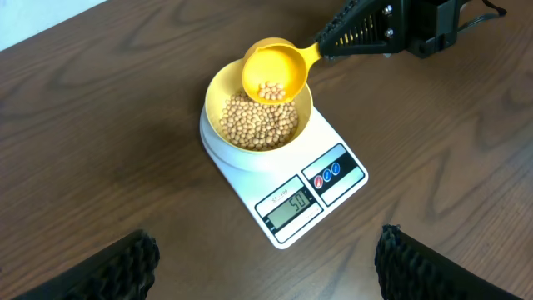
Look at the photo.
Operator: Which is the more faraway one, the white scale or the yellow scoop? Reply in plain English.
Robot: Of the white scale and the yellow scoop, the camera is farther from the white scale.
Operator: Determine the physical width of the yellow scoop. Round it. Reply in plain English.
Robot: The estimated width of the yellow scoop is 6 cm.
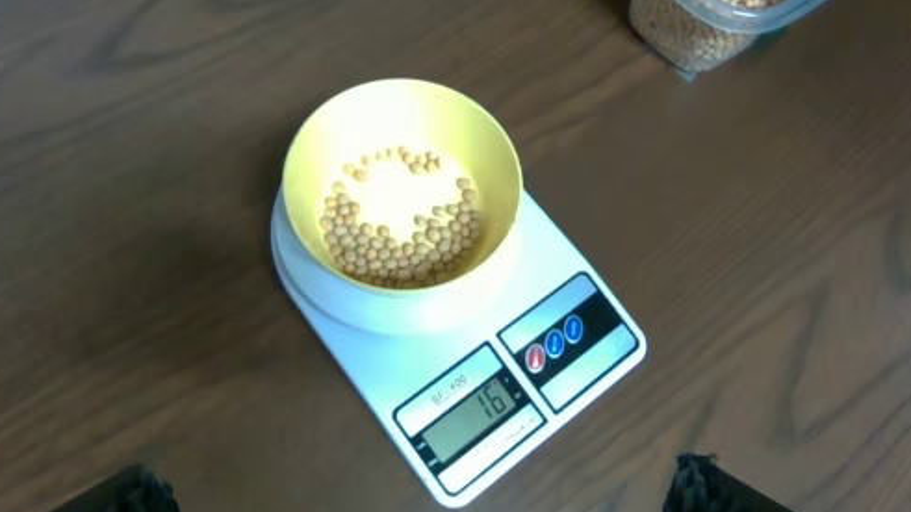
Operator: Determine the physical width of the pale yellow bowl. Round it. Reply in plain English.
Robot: The estimated width of the pale yellow bowl is 12 cm.
